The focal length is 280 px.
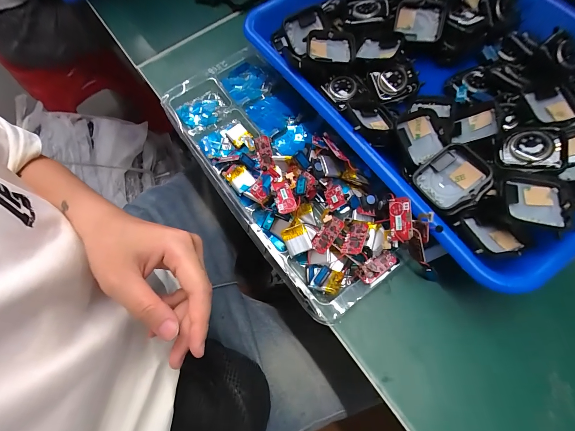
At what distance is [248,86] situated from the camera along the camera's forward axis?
282 mm

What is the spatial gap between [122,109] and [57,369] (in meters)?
1.21

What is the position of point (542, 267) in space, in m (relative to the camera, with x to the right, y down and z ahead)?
(0.154, 0.032, 0.168)

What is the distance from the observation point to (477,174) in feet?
0.61

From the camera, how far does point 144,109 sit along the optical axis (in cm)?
109.9

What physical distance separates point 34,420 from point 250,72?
0.31m

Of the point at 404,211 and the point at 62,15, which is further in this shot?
the point at 62,15

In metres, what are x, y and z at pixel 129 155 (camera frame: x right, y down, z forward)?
(-0.442, -0.167, 0.777)

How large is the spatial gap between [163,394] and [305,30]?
32.8 centimetres

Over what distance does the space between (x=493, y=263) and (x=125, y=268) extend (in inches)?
9.37

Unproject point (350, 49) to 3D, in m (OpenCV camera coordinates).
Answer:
(0.052, -0.136, 0.228)

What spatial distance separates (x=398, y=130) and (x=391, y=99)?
40mm

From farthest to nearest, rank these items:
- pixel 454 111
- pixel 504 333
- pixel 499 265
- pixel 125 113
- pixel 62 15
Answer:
pixel 125 113 > pixel 62 15 > pixel 454 111 > pixel 504 333 > pixel 499 265

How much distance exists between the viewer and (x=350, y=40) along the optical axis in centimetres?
22.3

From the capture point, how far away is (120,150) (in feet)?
2.47

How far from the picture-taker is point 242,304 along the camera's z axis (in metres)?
0.41

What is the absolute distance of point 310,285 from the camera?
0.20 meters

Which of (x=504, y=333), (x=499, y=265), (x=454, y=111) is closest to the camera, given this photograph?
(x=499, y=265)

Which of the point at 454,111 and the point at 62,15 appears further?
the point at 62,15

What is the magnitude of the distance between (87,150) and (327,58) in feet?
2.34

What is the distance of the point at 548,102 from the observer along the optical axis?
0.21 meters

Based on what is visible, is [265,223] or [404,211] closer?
[404,211]

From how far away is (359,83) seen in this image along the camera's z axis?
8.86 inches
